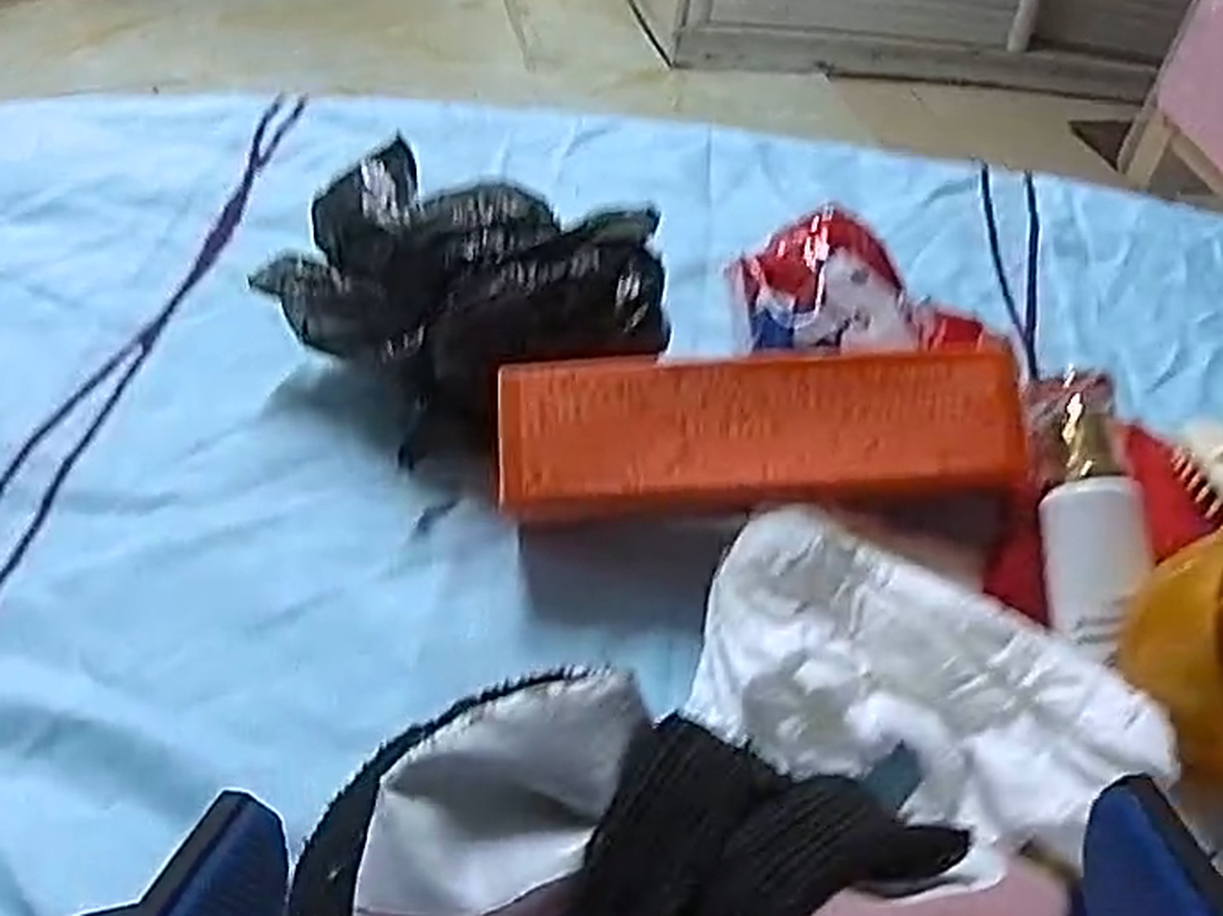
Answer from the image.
If the orange box located at column 842, row 427 were shoved to the right across the picture, would it head toward the edge or the middle?
(A) the middle
(B) the edge
Answer:
B
For the slowest grab of the small white bottle located at column 1098, row 555, should the gripper parked at the right or left edge of the picture be used?
(A) left
(B) right
Answer:
A
One statement says the small white bottle located at column 1098, row 555 is right of the image centre; another says it is left. Which should be rejected, the first or the second?
(A) the second
(B) the first
Answer:
A
